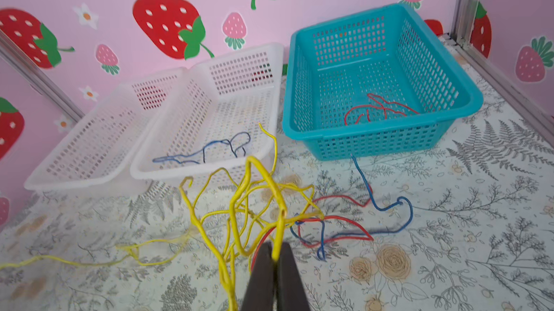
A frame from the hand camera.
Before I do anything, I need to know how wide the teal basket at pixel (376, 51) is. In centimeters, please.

26.2 cm

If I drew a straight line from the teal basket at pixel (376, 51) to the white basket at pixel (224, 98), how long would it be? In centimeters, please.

40.8 cm

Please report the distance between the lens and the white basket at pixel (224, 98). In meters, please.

0.663 m

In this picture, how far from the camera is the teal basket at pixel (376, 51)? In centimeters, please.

58.2 cm

